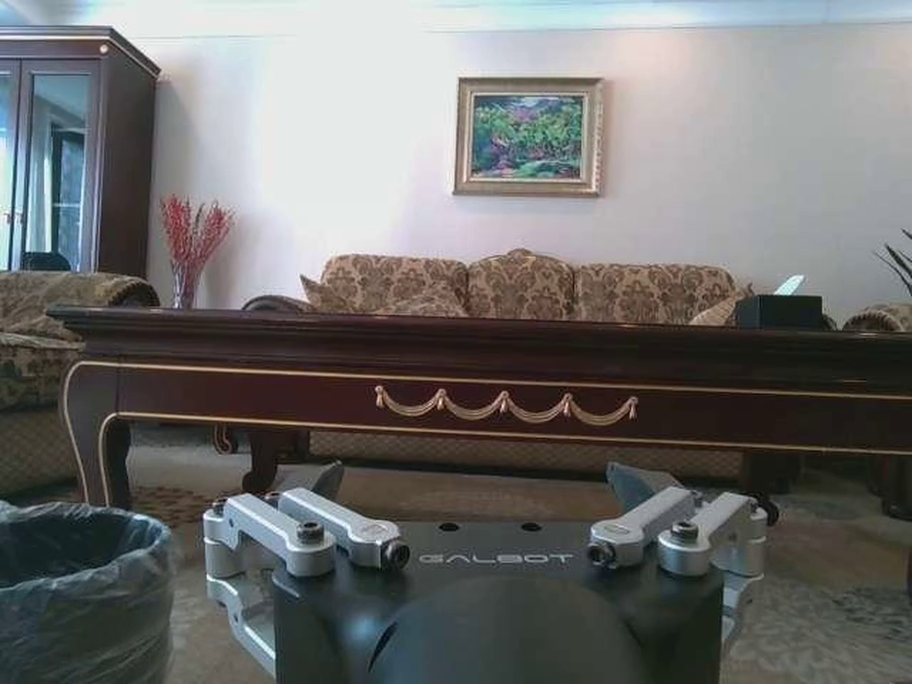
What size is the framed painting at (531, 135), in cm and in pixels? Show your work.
True size: about 77.7 cm
Edge pixels: (457, 134), (600, 137)
Apparent size = sqrt((600 - 457)^2 + (137 - 134)^2) = 143 px
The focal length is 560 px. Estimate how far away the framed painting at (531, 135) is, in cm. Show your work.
Depth = focal length * true size / apparent size = 560 * 77.7 / 143 = 304.3 cm
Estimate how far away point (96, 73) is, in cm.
288.2
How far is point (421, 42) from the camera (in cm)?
314.4
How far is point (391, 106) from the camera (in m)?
3.153
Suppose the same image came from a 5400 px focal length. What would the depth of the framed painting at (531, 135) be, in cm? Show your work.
Depth = focal length * true size / apparent size = 5400 * 77.7 / 143 = 2934.1 cm
